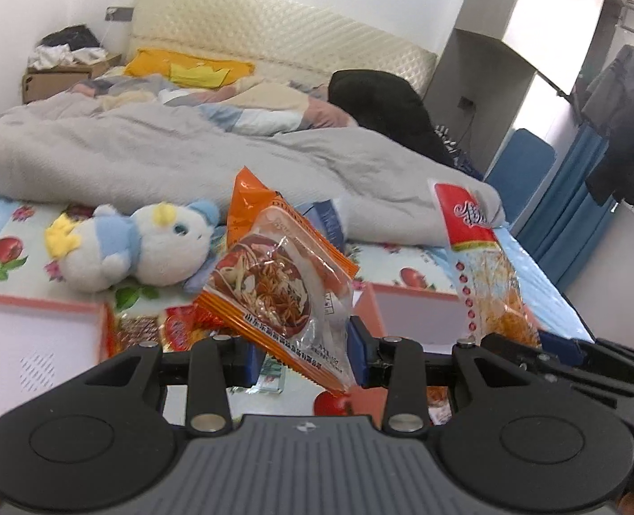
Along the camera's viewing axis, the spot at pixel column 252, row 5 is 140.1 cm out.
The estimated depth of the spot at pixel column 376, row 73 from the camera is 119.8 cm.
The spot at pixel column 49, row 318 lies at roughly 33.5 cm from the camera.
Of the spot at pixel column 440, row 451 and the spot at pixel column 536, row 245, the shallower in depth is the spot at pixel column 440, row 451.
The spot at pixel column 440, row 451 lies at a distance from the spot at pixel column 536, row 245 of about 277.2 cm.
